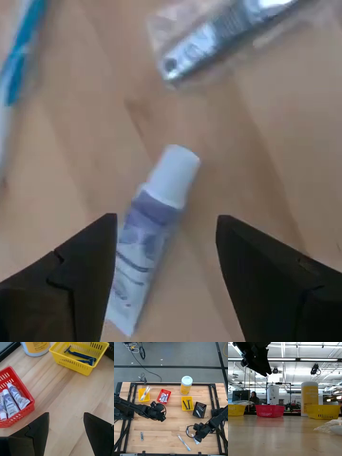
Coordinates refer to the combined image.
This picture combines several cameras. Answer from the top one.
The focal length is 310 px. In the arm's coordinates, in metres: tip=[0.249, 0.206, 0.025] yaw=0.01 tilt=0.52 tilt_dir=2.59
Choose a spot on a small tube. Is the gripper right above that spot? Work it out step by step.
Small tube: at (147, 236)
Where the gripper would land: (199, 207)
Gap right in the image: about -0.017 m
Gap up in the image: about -0.011 m
Image right, in the arm's axes = (cos(yaw), sin(yaw)) = (cos(0.01), sin(0.01)) = (1.000, 0.010)
Image up, in the arm's axes = (-sin(yaw), cos(yaw)) = (-0.010, 1.000)
Move = gap right * image right + gap up * image up = -0.017 * (1.000, 0.010) + (-0.011) * (-0.010, 1.000) = (-0.017, -0.011) m
Target = tip + move = (0.249, 0.206) + (-0.017, -0.011) = (0.232, 0.195) m
Length of the move = sqrt((-0.017)^2 + (-0.011)^2) = 0.02025 m
Lined up (within 0.02 m)? 0.02025 >= 0.02, so no
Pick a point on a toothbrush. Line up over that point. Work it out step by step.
Toothbrush: at (16, 71)
Where the gripper would land: (199, 207)
Gap right in the image: about -0.099 m
Gap up in the image: about 0.067 m
Image right, in the arm's axes = (cos(yaw), sin(yaw)) = (cos(0.01), sin(0.01)) = (1.000, 0.010)
Image up, in the arm's axes = (-sin(yaw), cos(yaw)) = (-0.010, 1.000)
Move = gap right * image right + gap up * image up = -0.099 * (1.000, 0.010) + 0.067 * (-0.010, 1.000) = (-0.100, 0.066) m
Target = tip + move = (0.249, 0.206) + (-0.100, 0.066) = (0.149, 0.272) m
Length of the move = sqrt((-0.100)^2 + 0.066^2) = 0.120 m
Lined up already (within 0.02 m)? 0.120 >= 0.02, so no
